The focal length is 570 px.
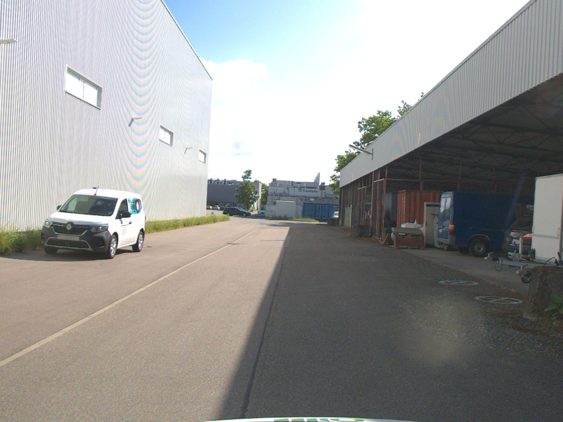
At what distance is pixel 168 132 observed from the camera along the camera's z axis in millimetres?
42864

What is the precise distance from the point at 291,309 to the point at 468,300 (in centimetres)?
326

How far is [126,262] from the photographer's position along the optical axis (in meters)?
15.0

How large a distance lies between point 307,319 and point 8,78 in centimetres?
1539

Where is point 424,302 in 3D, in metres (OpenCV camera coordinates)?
(2.46, 1.50, 9.70)

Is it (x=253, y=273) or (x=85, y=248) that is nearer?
(x=253, y=273)

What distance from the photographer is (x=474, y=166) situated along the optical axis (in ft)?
125

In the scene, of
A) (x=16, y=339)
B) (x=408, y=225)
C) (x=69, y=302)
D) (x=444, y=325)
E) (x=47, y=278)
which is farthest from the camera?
(x=408, y=225)

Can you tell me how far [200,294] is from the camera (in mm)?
10301

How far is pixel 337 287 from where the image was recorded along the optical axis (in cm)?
1135

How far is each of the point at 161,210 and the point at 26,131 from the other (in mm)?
21166

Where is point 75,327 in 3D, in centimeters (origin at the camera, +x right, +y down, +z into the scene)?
(-270, 146, 750)

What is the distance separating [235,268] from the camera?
1489 cm

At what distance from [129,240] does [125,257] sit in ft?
2.02

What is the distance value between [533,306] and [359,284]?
13.9 feet

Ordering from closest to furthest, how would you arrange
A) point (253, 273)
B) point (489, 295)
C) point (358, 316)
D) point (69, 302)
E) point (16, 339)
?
point (16, 339), point (358, 316), point (69, 302), point (489, 295), point (253, 273)

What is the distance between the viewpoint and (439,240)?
2202 centimetres

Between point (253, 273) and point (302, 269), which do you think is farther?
point (302, 269)

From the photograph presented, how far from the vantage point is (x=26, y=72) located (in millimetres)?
20040

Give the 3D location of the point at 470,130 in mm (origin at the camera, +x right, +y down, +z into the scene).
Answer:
(8903, -3579, 26578)

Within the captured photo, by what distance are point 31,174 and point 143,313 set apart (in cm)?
1440

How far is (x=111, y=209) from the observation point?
56.4ft

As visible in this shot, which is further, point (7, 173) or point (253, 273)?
point (7, 173)
